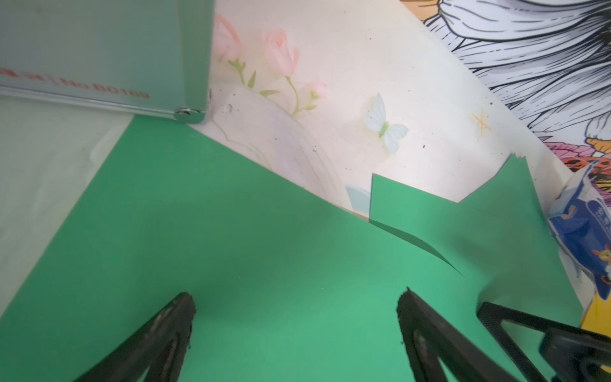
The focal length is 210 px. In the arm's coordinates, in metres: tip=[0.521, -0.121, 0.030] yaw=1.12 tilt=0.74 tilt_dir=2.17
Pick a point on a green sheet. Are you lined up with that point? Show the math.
Green sheet: pixel (296, 277)
Where the gripper would land, going straight down: (282, 291)
Gap right in the image ≈ 0.007 m
Gap up in the image ≈ 0.006 m
Image right, in the arm's axes = (cos(yaw), sin(yaw)) = (cos(1.12), sin(1.12)) = (0.436, 0.900)
Image up, in the arm's axes = (-sin(yaw), cos(yaw)) = (-0.900, 0.436)
Move = gap right · image right + gap up · image up = 0.007 · (0.436, 0.900) + 0.006 · (-0.900, 0.436) = (-0.002, 0.009) m
Goal = tip + move = (0.521, -0.121) + (-0.002, 0.009) = (0.519, -0.112) m
Length of the move = √((-0.002)² + 0.009²) = 0.009 m
Lined up (within 0.02 m)? 0.009 < 0.02, so yes
